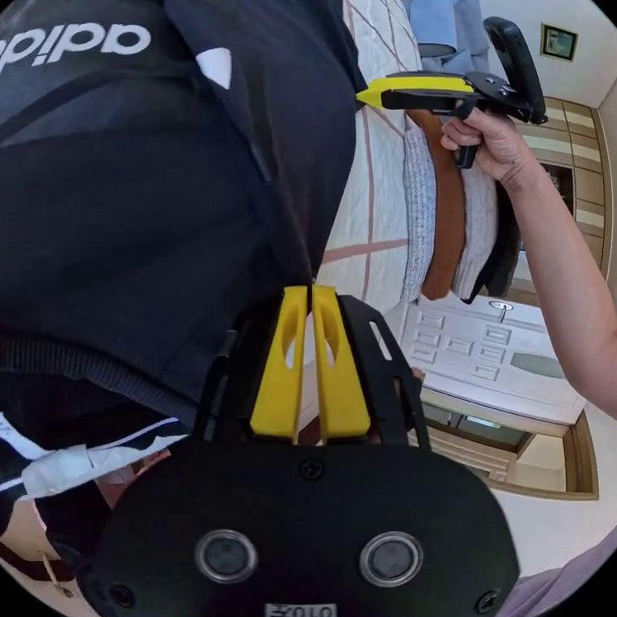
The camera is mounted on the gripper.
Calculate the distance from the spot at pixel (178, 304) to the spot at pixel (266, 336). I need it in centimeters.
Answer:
5.3
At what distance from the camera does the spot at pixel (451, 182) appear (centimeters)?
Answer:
26.1
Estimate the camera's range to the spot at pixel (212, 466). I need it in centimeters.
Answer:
4.7
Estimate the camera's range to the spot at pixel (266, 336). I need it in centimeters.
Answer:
9.2
